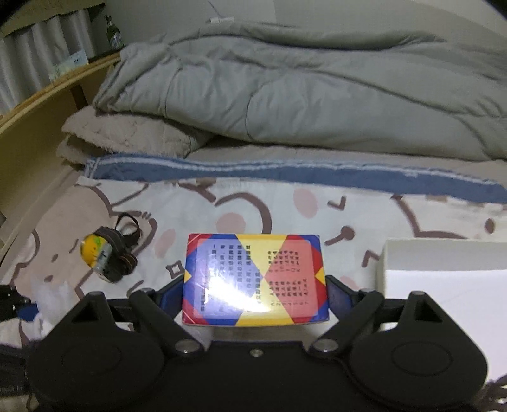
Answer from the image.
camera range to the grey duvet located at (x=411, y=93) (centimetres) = 36.2
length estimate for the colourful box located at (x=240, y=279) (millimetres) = 76
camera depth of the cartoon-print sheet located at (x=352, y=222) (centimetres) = 27.6
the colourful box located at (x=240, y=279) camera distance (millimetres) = 120
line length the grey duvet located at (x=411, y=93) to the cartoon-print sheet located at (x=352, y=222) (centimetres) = 34.3
